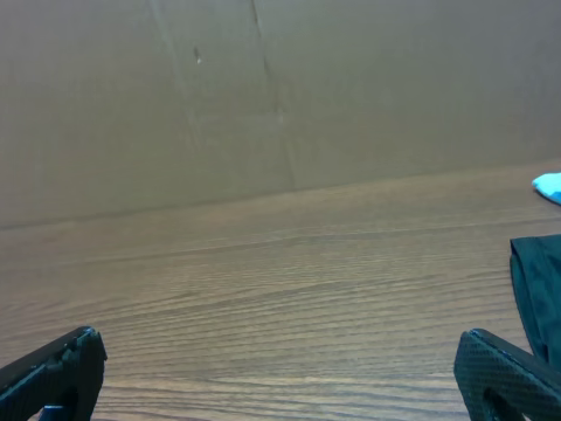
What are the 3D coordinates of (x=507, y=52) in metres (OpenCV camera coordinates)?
(0.304, -0.211, 0.502)

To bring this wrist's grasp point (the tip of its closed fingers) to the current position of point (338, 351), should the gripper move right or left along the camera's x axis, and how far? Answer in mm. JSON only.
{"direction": "right", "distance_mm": 49}

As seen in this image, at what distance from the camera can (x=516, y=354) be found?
0.075 meters

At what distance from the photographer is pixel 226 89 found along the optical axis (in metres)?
0.580

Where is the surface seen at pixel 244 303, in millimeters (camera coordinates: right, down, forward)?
(-38, 99, 405)

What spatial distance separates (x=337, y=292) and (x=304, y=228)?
14.8cm

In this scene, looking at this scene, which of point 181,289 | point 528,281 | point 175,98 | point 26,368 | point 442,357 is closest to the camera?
point 26,368

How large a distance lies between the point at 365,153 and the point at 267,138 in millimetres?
158

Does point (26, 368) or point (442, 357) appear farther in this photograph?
point (442, 357)

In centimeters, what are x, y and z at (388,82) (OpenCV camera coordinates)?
(15.5, -18.3, 54.2)

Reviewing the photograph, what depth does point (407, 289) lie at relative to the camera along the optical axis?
37.1 cm

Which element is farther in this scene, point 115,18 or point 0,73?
point 0,73

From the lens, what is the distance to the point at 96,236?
64.8cm

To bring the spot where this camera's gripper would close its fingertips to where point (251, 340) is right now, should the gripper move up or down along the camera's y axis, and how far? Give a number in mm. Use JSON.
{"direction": "down", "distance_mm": 87}

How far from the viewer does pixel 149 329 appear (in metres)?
0.400

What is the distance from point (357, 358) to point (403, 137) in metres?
0.374

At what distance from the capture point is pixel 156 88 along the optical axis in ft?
1.954

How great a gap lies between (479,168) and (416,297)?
311 millimetres

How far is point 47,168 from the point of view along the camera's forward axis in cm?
70.3

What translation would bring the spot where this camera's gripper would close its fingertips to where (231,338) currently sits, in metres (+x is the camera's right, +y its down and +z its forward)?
(-0.046, 0.088, 0.267)

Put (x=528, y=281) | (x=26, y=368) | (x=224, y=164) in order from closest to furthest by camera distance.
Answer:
(x=26, y=368), (x=528, y=281), (x=224, y=164)

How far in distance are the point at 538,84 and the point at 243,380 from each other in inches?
21.03

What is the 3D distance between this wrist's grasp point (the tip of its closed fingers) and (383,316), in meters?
0.275

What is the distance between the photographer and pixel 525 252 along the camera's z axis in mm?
369

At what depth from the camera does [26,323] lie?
456mm

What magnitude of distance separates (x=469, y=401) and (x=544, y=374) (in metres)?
0.028

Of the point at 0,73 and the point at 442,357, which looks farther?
the point at 0,73
